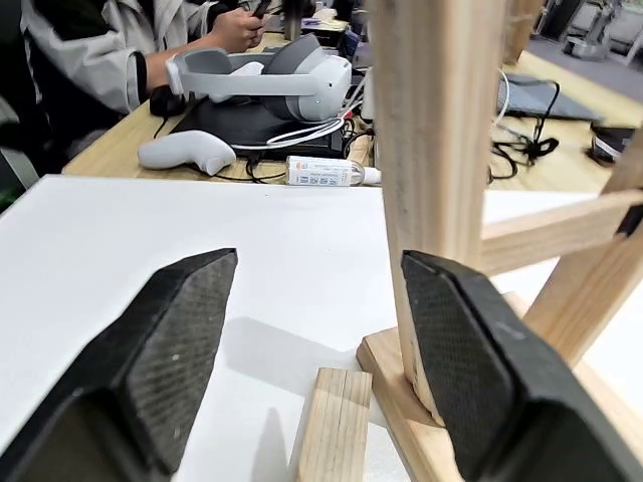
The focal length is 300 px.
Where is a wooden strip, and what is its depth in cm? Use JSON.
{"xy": [334, 449], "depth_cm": 16.7}
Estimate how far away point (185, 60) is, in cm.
48.8
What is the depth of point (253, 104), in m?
0.538
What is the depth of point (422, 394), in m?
0.173
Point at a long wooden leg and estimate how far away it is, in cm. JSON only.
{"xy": [438, 47], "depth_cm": 7.4}
